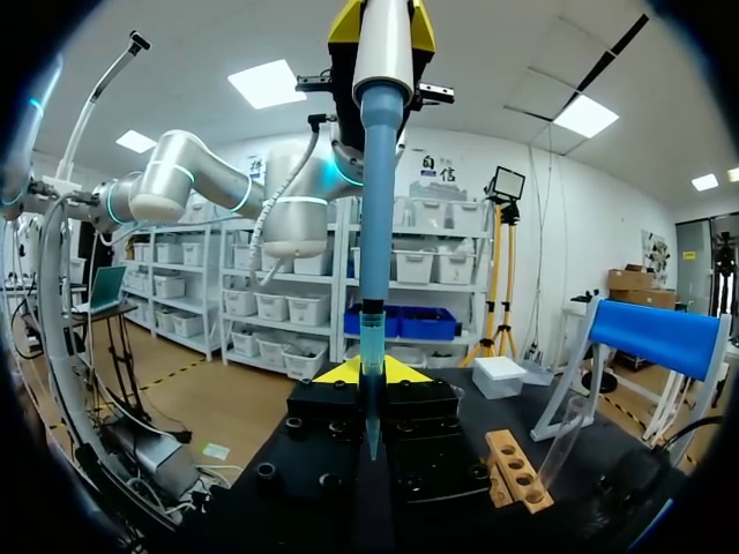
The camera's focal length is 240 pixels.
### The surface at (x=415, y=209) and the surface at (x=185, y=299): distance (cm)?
281.6

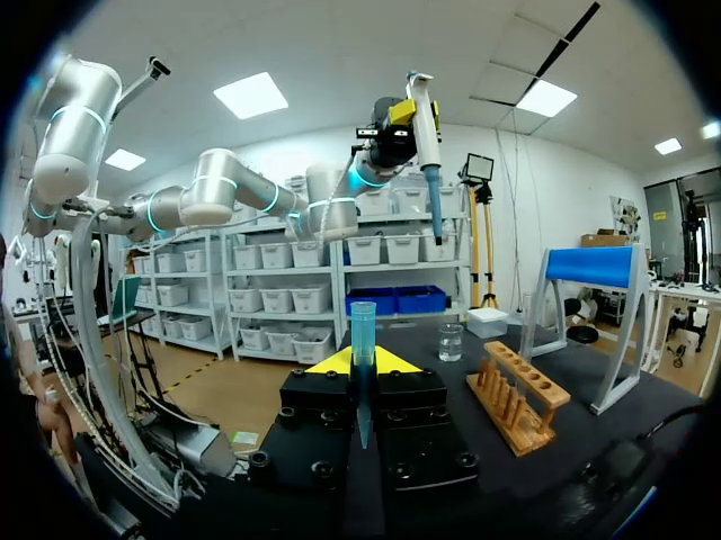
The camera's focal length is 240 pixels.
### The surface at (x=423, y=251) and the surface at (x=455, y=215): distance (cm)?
42.8

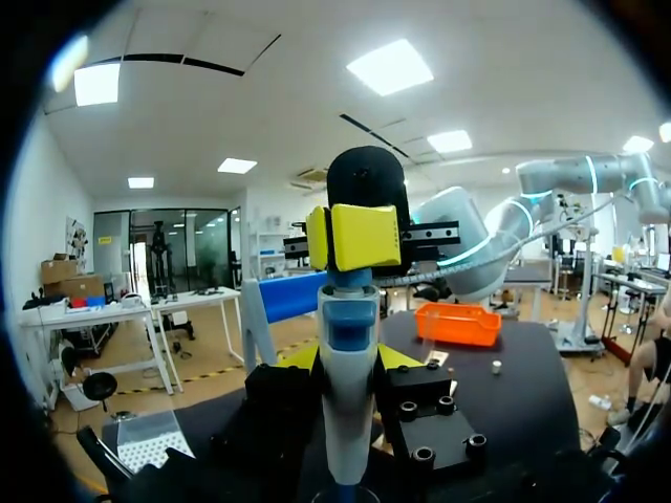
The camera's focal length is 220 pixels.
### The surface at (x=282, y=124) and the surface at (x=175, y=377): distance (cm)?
290.3

